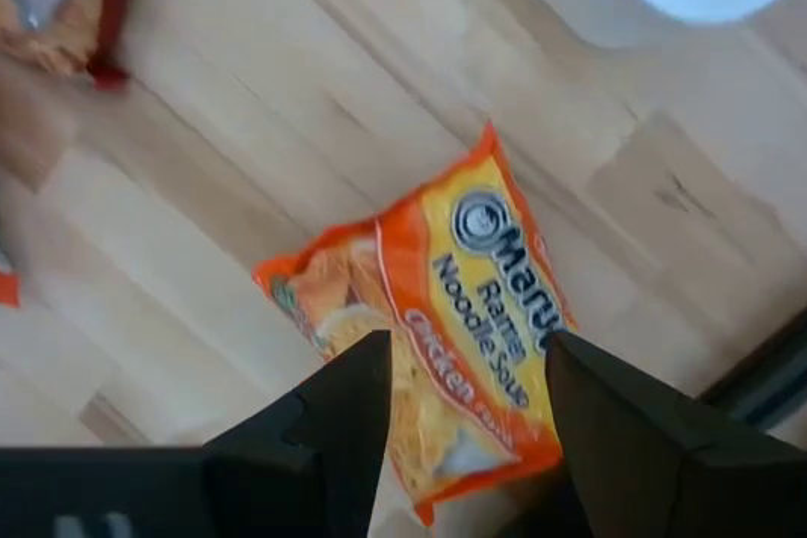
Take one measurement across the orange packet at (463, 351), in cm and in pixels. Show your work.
True span ≈ 12.1 cm
Edges: (380, 214), (536, 471)
Span in the image = √((536 - 380)² + (471 - 214)²) = 301 px
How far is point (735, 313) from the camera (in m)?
0.197
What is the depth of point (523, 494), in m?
0.230
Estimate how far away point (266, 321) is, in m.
0.223
